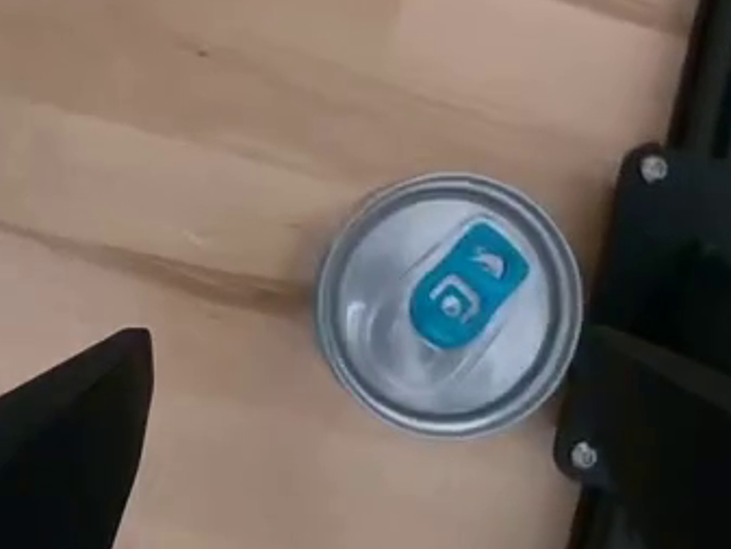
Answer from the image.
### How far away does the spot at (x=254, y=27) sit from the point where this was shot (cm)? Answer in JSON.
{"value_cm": 26.2}

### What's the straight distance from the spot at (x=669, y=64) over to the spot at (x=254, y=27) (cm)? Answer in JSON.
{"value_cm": 16.6}

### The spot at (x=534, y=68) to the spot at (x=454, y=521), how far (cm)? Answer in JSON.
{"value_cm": 17.9}

